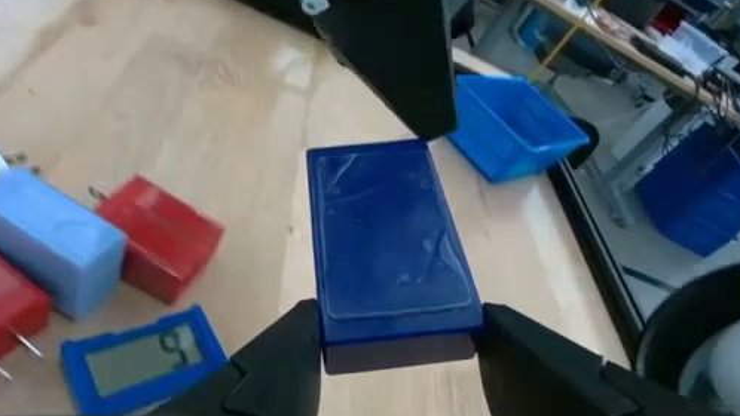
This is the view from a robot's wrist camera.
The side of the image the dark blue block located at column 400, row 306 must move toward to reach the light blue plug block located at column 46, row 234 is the left.
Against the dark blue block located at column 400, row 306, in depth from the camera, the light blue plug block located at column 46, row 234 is farther.
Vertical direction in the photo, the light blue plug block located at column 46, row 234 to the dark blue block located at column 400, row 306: down.
